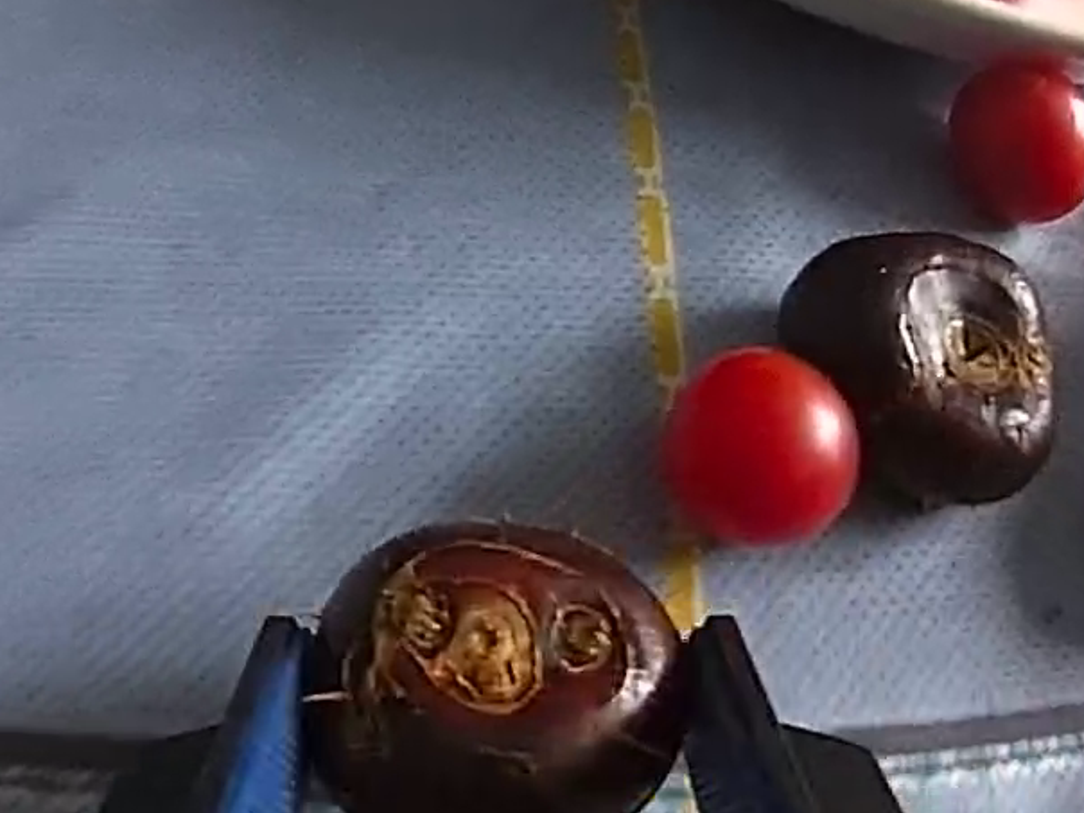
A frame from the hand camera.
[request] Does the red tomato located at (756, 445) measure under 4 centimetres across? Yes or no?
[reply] Yes
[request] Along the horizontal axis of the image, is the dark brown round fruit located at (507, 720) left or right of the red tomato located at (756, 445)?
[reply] left
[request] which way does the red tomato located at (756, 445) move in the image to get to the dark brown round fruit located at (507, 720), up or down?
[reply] down
